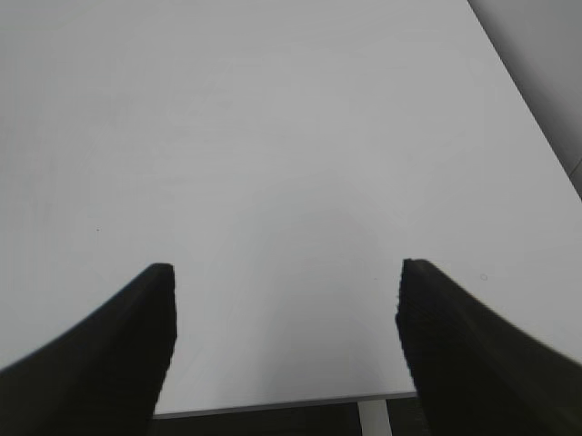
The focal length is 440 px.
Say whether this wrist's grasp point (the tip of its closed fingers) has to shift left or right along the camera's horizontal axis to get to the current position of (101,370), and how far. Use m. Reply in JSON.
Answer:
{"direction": "left", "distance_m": 0.032}

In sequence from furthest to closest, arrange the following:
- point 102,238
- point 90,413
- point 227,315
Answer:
point 102,238, point 227,315, point 90,413

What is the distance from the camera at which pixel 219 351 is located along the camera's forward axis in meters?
0.341

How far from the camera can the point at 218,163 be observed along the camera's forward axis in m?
0.449

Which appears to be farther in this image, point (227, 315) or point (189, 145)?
point (189, 145)

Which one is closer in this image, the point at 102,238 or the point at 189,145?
the point at 102,238

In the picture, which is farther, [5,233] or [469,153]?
[469,153]

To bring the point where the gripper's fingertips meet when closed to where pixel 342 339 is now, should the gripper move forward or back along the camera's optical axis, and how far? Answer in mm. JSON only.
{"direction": "forward", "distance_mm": 226}

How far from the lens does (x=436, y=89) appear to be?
51.5 centimetres

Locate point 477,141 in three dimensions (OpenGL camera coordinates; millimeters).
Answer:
(193, 63, -469)

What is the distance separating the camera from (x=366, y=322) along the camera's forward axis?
35.5 centimetres

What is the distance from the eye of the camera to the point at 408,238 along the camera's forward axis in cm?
40.0

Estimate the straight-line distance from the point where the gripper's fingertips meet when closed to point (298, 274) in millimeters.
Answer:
260

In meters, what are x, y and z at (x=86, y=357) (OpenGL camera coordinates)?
(-0.035, -0.026, -0.076)

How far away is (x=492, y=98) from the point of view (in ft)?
1.663

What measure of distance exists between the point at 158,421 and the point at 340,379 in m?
0.134

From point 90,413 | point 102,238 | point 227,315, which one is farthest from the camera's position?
point 102,238

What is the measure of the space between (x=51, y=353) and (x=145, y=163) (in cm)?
39.1

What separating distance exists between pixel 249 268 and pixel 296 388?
0.341ft

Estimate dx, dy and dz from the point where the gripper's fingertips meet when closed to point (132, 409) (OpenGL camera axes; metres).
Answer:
(-0.032, -0.017, 0.029)

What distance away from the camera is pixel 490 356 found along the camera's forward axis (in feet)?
0.246

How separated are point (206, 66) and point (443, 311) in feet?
1.640

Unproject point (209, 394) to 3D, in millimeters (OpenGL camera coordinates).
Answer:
(-60, -139, -323)

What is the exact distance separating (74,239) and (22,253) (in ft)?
0.140

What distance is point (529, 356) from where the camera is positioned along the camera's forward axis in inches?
2.94

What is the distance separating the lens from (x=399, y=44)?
1.852 ft

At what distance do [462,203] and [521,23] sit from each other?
1.013 feet
